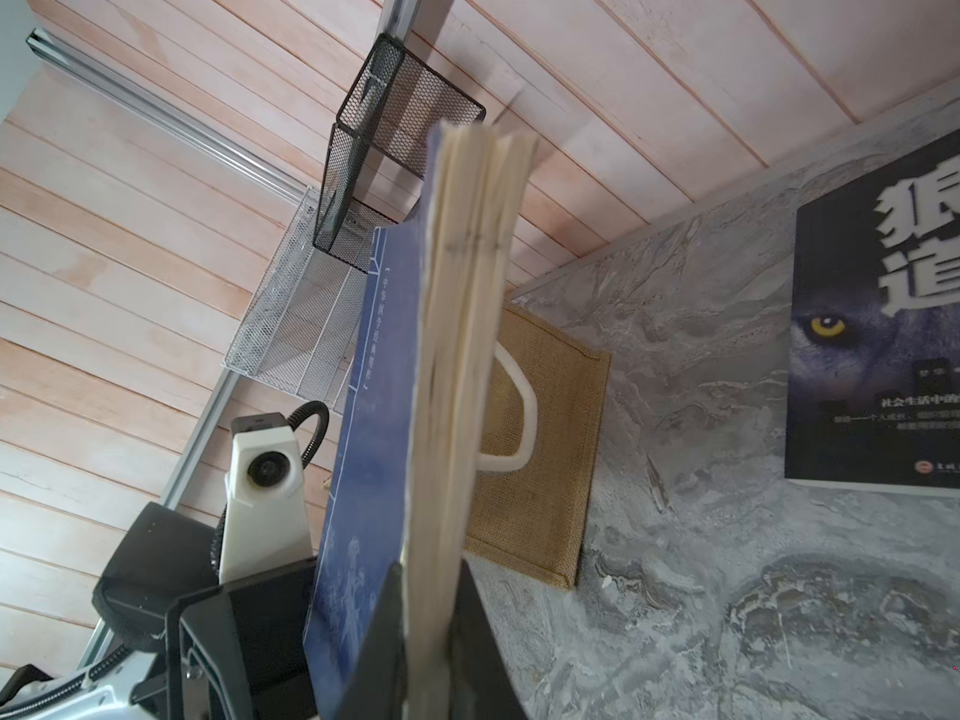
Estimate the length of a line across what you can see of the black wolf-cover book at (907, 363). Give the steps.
True size ~ 20.5 cm
Endpoints: (907, 155), (907, 486)
Apparent size = 486 - 155 = 331 px
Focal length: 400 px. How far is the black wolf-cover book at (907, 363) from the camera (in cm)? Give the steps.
Distance from the camera = focal length * true size / apparent size = 400 * 20.5 / 331 = 24.8 cm
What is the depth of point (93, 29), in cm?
67.4
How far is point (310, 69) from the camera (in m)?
0.556
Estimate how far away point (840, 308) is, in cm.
27.4
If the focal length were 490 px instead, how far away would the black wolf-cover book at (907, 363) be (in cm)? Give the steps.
Distance from the camera = focal length * true size / apparent size = 490 * 20.5 / 331 = 30.3 cm
